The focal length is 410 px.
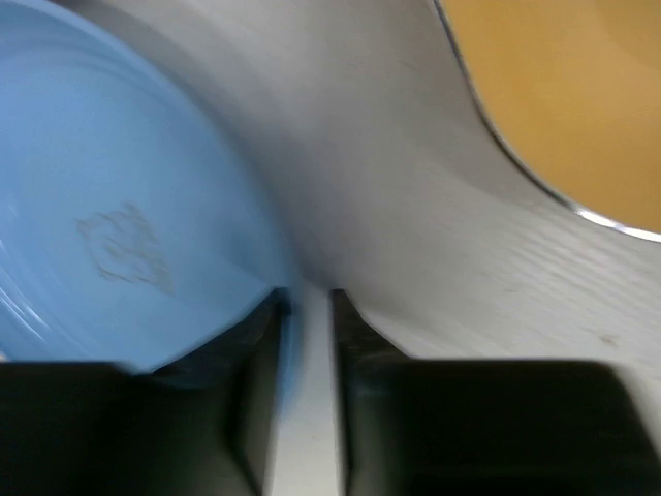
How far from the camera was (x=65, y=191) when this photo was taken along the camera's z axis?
6.80 inches

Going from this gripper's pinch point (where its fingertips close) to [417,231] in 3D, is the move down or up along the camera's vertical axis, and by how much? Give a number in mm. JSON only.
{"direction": "up", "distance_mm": 23}

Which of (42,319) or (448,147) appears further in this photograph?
(42,319)

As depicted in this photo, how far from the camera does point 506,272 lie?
12.3cm

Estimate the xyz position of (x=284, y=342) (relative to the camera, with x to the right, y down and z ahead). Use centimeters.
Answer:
(-1.6, 3.7, 16.5)

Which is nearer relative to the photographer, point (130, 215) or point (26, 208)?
point (130, 215)

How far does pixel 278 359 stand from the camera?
0.156m

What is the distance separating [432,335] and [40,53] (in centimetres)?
17.4

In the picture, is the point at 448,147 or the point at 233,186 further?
the point at 233,186

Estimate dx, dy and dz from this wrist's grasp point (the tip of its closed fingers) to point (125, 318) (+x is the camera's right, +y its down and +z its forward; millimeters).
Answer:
(-91, 16, 48)

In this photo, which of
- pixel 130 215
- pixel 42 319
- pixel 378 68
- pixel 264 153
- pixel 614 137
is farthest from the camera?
pixel 42 319

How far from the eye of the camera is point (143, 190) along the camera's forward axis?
0.156 m

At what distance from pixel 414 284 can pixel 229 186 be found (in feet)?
0.236

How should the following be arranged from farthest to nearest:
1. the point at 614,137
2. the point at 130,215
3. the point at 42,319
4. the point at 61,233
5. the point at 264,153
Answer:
1. the point at 42,319
2. the point at 61,233
3. the point at 130,215
4. the point at 264,153
5. the point at 614,137

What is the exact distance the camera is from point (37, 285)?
208 millimetres

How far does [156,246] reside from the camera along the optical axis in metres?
0.167

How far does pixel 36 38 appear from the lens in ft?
0.466

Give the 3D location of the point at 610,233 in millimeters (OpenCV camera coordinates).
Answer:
(78, -5, 108)

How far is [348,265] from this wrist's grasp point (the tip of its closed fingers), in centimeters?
2.0

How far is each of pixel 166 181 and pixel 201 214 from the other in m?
0.018

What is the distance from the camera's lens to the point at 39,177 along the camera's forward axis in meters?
0.175

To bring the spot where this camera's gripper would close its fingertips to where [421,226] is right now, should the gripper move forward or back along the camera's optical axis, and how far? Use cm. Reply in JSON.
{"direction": "back", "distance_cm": 2.3}

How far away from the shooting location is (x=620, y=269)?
0.365 feet

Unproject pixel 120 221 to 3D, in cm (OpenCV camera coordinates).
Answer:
(-8.5, -1.3, 16.9)

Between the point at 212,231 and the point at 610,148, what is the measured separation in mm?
124
